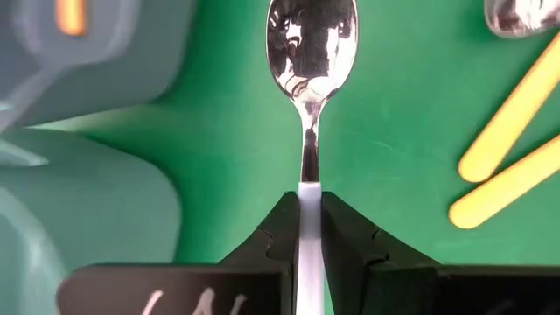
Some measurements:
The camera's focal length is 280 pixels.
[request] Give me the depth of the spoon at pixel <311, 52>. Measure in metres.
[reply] 0.091 metres
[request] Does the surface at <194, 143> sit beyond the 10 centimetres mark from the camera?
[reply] yes
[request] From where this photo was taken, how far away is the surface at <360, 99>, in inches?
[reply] 7.3 inches
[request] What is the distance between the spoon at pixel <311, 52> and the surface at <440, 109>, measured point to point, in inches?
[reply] 4.8 inches
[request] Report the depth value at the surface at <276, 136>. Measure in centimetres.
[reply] 20.4 centimetres
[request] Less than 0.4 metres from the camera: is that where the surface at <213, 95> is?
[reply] yes
